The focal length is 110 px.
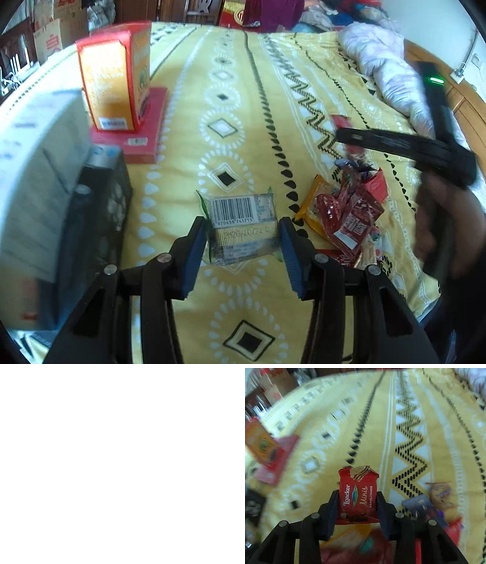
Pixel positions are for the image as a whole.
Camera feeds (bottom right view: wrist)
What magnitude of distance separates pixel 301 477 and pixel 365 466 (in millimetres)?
176

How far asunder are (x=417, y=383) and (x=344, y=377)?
1.706ft

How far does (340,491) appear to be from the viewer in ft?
0.367

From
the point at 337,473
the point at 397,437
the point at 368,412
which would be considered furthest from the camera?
the point at 368,412

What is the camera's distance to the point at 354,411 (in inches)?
13.22

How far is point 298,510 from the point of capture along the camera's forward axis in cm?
18.3

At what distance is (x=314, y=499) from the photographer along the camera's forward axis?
19.6cm

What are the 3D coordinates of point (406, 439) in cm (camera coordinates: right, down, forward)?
(9.7, -6.3, 25.0)

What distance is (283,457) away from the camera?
0.255 m

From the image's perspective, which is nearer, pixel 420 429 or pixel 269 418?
pixel 420 429

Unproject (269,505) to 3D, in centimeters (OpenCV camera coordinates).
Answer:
(-23.6, 10.0, 19.0)

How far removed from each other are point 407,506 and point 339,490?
0.398 feet

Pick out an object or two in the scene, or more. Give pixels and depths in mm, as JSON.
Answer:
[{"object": "blue packet", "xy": [421, 505], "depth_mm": 162}, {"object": "red wafer pack", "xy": [358, 492], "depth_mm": 112}]

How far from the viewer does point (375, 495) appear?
4.48 inches

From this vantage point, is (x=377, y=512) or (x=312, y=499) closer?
(x=377, y=512)

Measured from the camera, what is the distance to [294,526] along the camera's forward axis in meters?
0.063

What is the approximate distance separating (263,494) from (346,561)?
0.286m

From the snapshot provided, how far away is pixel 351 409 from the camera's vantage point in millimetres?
345
